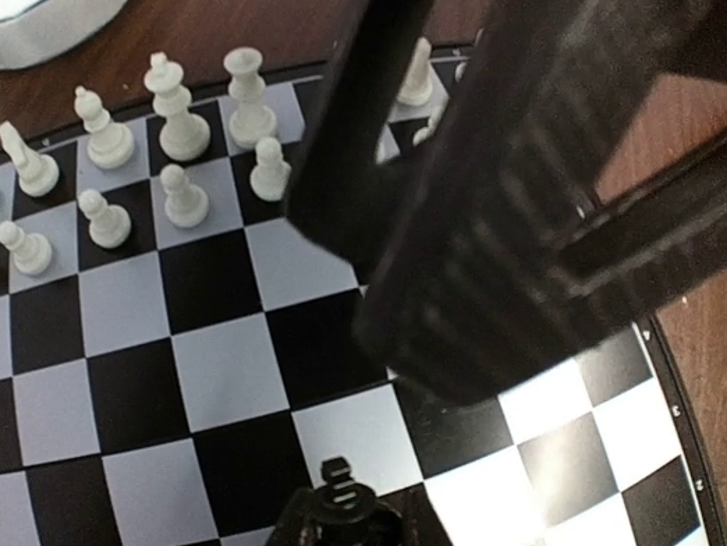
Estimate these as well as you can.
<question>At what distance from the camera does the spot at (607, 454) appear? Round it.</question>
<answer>14 centimetres</answer>
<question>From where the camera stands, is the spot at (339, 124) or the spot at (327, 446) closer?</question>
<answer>the spot at (339, 124)</answer>
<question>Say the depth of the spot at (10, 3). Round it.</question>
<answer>21 centimetres</answer>
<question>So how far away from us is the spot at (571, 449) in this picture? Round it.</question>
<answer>14 centimetres</answer>
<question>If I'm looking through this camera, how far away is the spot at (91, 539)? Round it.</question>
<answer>11 centimetres</answer>
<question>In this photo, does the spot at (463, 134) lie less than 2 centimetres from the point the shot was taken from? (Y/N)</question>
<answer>N</answer>
